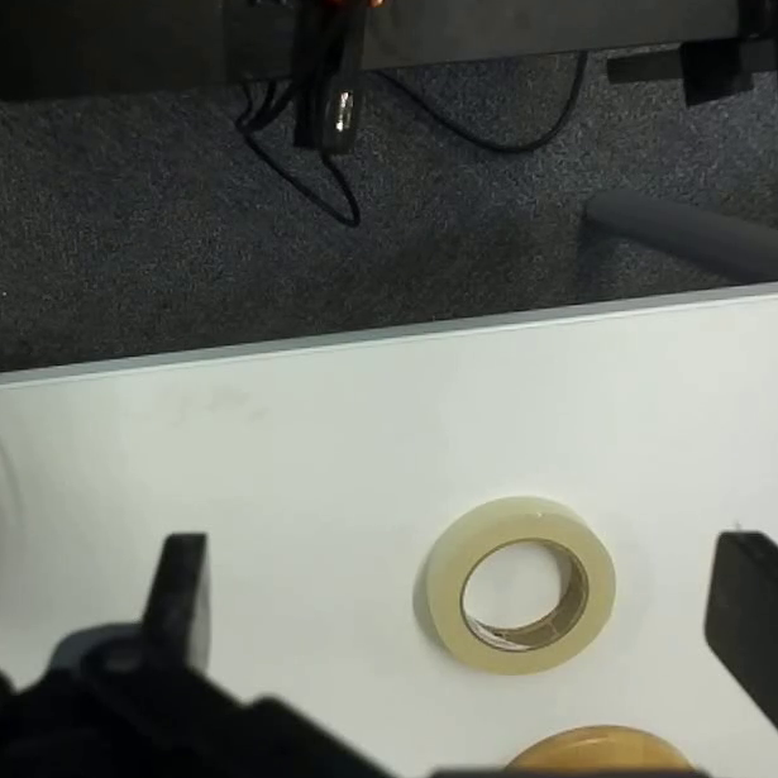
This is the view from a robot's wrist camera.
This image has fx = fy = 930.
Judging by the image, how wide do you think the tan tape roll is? 0.121m
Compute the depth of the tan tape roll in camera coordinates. 0.573m
